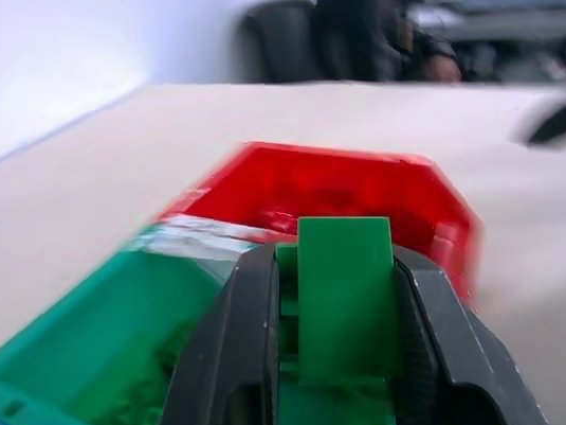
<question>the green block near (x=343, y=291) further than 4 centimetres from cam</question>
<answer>Yes</answer>
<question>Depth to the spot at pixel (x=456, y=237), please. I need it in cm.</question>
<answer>26.2 centimetres</answer>
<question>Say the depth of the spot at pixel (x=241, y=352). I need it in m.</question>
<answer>0.060 metres</answer>
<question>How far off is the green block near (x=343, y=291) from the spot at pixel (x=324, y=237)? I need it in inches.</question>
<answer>0.5 inches</answer>
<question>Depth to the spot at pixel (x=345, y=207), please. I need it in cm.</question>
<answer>30.7 centimetres</answer>
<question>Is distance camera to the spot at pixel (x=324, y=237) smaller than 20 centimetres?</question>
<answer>Yes</answer>
